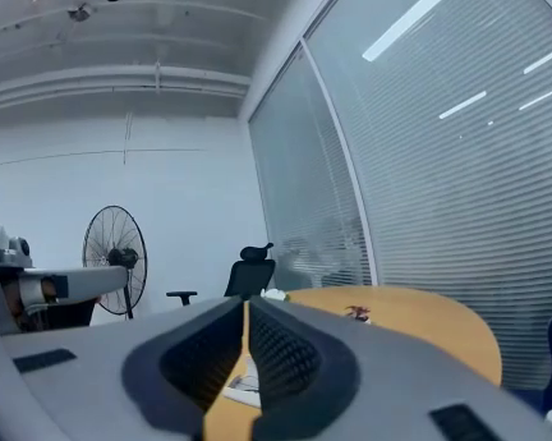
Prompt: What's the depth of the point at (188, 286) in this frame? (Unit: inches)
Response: Depth: 64.7 in.

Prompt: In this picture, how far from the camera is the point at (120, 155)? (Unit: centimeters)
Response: Its depth is about 152.2 cm.

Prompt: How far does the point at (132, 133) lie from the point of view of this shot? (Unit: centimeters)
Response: That's 160.5 cm.

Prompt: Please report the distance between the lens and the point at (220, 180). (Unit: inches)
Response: 76.8 in, roughly.

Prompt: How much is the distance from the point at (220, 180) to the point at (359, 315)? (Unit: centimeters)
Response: Roughly 180.3 cm in a straight line.

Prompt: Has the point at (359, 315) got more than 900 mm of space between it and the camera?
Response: No

